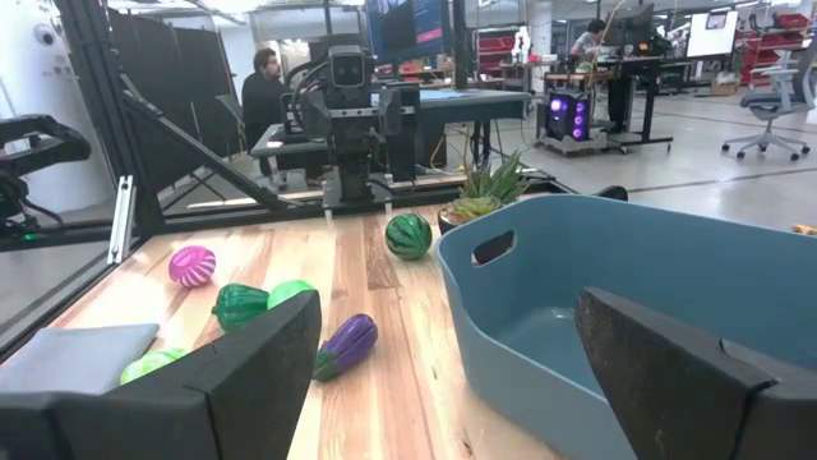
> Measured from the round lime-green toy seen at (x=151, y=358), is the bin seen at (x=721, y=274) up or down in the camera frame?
up
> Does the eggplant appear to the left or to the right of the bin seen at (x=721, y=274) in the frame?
left
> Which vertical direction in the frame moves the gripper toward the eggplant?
down
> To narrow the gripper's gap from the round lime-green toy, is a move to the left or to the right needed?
left
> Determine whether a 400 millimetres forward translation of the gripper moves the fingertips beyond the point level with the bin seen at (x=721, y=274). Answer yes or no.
yes
